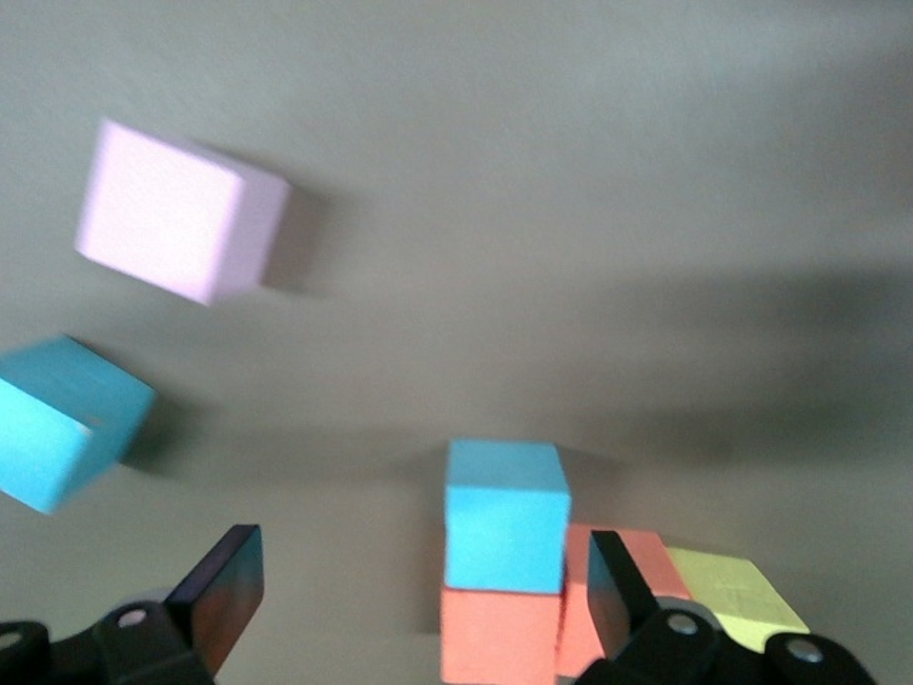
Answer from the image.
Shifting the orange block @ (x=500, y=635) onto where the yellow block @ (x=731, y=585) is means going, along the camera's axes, 13.2 centimeters right, 2.0 centimeters up and 1.6 centimeters forward.
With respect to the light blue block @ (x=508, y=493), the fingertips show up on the left side of the frame.
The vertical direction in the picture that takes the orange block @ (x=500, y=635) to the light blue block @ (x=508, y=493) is up.
